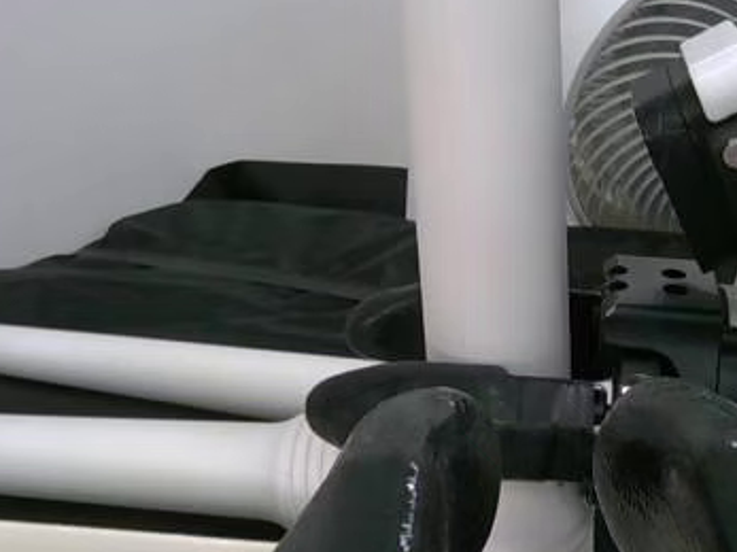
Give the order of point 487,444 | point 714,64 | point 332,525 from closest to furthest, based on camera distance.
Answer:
point 332,525
point 487,444
point 714,64

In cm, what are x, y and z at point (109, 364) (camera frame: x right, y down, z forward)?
(-12.3, 4.3, 42.8)

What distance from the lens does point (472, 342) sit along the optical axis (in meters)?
0.206

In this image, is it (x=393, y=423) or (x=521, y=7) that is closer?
(x=393, y=423)

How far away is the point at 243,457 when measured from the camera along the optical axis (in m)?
0.302

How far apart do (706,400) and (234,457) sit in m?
0.241

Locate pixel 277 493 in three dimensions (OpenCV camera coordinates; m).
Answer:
(-0.031, 0.075, 0.295)

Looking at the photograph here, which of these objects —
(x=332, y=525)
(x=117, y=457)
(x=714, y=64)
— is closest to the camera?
(x=332, y=525)

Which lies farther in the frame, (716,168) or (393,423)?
(716,168)

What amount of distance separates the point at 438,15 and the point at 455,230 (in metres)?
0.047

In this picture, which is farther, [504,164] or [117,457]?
[117,457]

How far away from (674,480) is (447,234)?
135 mm

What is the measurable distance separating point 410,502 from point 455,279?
0.454 ft

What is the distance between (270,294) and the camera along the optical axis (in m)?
0.538

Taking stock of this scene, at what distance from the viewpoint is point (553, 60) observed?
199 millimetres

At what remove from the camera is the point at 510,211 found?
0.199 metres

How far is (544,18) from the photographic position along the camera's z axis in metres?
0.195

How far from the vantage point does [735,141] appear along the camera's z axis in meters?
0.181

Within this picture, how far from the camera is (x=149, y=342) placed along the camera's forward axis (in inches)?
16.90

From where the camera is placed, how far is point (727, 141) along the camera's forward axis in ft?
0.597

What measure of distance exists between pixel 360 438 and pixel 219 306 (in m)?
0.449

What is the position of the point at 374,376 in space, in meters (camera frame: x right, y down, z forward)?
(0.002, 0.025, 0.216)

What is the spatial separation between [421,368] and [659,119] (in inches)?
3.06
